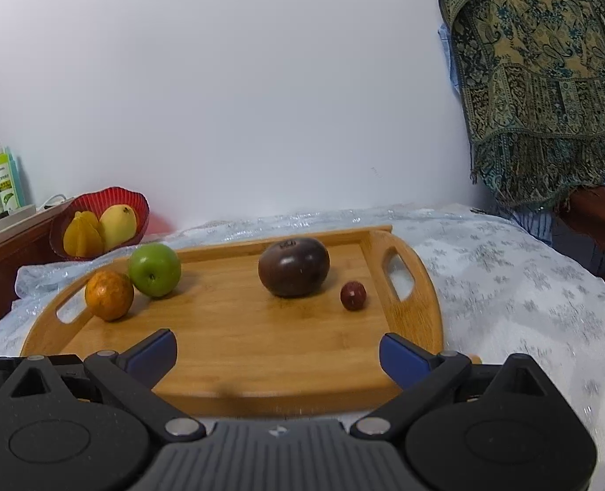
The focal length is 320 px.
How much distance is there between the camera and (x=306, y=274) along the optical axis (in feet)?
0.945

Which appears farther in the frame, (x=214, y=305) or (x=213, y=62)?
(x=213, y=62)

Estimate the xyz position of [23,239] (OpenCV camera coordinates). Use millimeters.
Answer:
(-534, -16, 461)

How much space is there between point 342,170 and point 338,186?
3.6 centimetres

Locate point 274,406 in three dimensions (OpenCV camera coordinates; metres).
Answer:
(-0.015, 0.093, 0.174)

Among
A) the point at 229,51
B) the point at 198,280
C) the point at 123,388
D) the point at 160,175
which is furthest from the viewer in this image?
the point at 160,175

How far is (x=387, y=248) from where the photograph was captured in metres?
0.325

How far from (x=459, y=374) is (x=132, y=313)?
1.047ft

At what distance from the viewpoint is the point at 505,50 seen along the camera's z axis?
47.5 centimetres

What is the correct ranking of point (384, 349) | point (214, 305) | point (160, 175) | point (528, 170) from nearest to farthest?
point (384, 349), point (214, 305), point (528, 170), point (160, 175)

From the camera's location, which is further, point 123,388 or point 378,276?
point 378,276

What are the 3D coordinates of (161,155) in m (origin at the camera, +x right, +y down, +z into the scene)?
(-0.314, -0.207, 0.671)

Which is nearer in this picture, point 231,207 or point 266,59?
point 266,59

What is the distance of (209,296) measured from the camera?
325 millimetres

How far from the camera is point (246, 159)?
0.682m

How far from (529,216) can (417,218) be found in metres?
0.283

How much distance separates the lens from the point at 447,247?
388 millimetres

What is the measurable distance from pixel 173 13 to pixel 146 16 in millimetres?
69

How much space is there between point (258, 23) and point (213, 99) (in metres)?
0.197

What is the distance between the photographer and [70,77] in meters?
0.584

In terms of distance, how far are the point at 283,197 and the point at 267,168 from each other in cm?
7.3

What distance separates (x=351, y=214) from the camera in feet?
1.890

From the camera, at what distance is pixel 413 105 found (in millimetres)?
645
